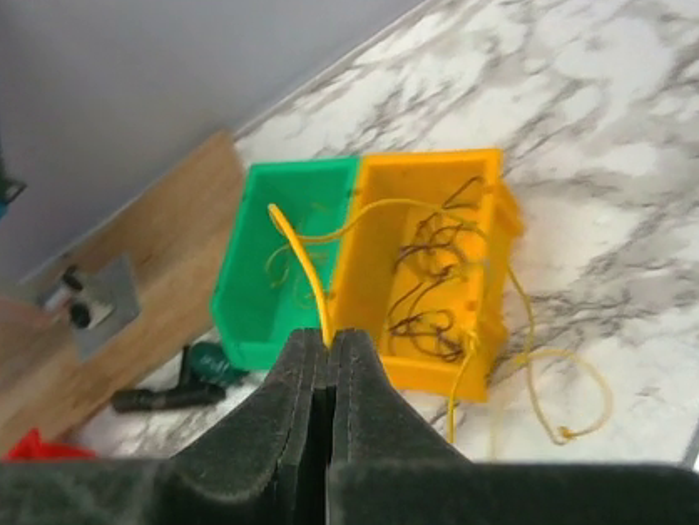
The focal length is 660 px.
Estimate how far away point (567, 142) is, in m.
0.546
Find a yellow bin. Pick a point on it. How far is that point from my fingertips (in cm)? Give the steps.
Where the fingertips would meet: at (333, 346), depth ≈ 14.9 cm
Yellow bin: at (417, 280), depth ≈ 56.2 cm
Ahead = object depth - fingertip depth = 56.2 - 14.9 = 41.3 cm
Right of the fingertips ≈ 5.4 cm
Down from the fingertips ≈ -0.2 cm
Distance = √(ahead² + right² + down²) = √(41.3² + 5.4² + (-0.2)²) = 41.7 cm
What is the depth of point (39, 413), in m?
0.729
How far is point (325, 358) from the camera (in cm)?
12.1
